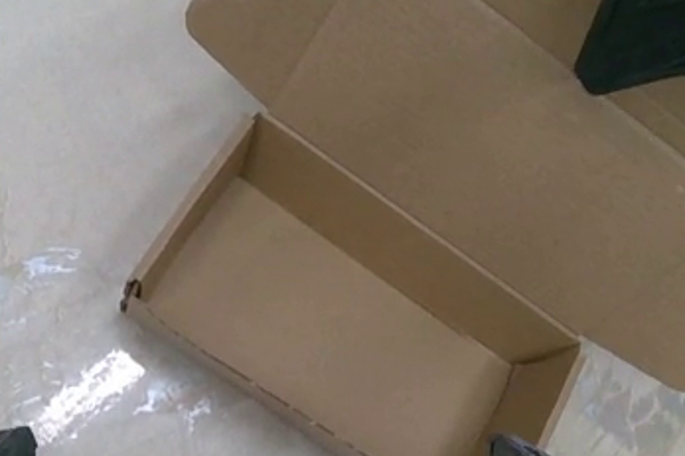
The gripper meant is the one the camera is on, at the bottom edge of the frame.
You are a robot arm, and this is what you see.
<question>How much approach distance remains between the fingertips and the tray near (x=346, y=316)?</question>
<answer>169 millimeters</answer>
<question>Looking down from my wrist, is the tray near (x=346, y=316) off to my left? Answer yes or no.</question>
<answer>no</answer>
